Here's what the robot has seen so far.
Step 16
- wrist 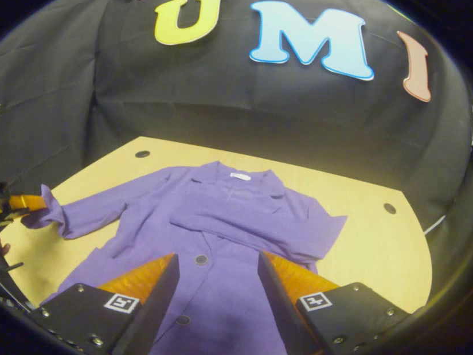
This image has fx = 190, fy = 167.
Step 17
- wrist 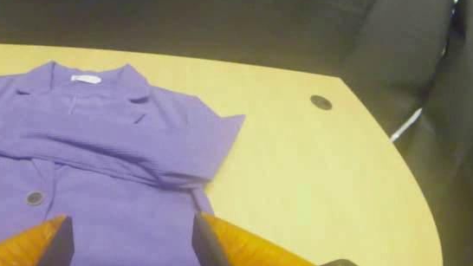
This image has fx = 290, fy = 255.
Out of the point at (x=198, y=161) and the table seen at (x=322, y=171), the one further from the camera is the table seen at (x=322, y=171).
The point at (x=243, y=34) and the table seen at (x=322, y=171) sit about 36.5 cm from each other.
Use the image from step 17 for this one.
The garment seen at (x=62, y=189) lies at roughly 25.3 cm from the camera.
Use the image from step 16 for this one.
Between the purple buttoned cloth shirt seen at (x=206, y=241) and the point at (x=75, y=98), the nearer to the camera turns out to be the purple buttoned cloth shirt seen at (x=206, y=241).
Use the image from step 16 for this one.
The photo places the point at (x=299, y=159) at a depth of 56.9 cm.
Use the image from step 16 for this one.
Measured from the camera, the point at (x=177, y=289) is 20.4 cm away.
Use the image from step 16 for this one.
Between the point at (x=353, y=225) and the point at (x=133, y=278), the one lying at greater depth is the point at (x=353, y=225).
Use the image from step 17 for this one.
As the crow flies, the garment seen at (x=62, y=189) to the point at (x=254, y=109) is 34.6 cm.
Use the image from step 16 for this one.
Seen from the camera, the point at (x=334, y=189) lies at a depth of 47.5 cm.
